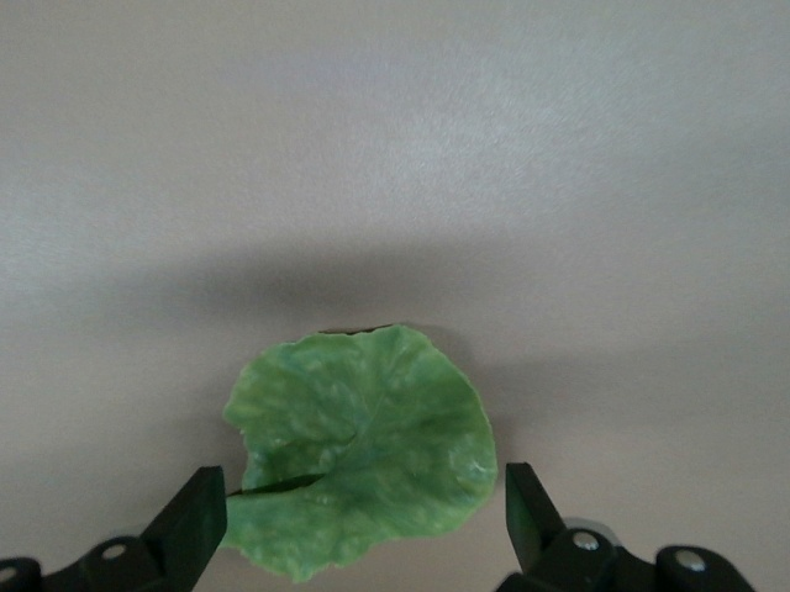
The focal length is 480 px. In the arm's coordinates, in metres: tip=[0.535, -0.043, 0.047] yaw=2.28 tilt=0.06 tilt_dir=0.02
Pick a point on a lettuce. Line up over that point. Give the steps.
Lettuce: pixel (365, 458)
Going straight down, the gripper lands at: (372, 439)
Offset right in the image ≈ -0.003 m
Offset up in the image ≈ -0.008 m
Image right, in the arm's axes = (cos(yaw), sin(yaw)) = (cos(2.28), sin(2.28)) = (-0.651, 0.759)
Image up, in the arm's axes = (-sin(yaw), cos(yaw)) = (-0.759, -0.651)
Move = offset right × image right + offset up × image up = -0.003 × (-0.651, 0.759) + (-0.008) × (-0.759, -0.651) = (0.008, 0.003) m
Target = tip + move = (0.535, -0.043) + (0.008, 0.003) = (0.543, -0.040) m
Distance to move = √(0.008² + 0.003²) = 0.009 m
Lined up already (within 0.02 m)? 0.009 < 0.02, so yes
